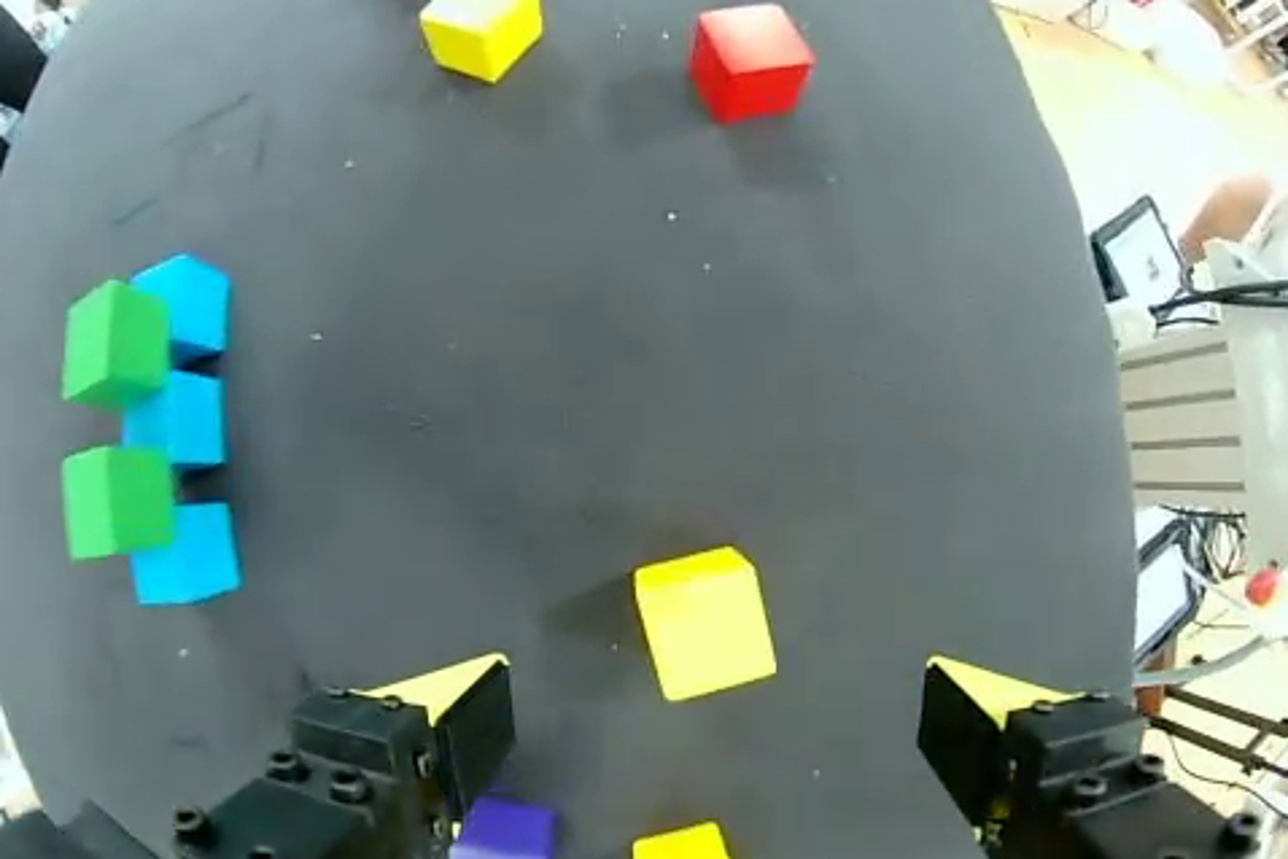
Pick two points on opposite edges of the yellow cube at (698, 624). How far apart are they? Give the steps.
Actual span ≈ 3.0 cm
Edges: (645, 638), (763, 609)
Apparent span = √((763 − 645)² + (638 − 609)²) = 122 px
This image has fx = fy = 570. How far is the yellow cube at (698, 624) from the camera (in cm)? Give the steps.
Distance = focal length × actual span ÷ apparent span = 570 × 3.0 ÷ 122 = 14.0 cm
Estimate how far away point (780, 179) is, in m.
0.176
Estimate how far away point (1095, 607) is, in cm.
19.2
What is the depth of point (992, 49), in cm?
19.6
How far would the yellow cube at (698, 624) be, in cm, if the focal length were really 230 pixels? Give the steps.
Distance = focal length × actual span ÷ apparent span = 230 × 3.0 ÷ 122 = 5.7 cm
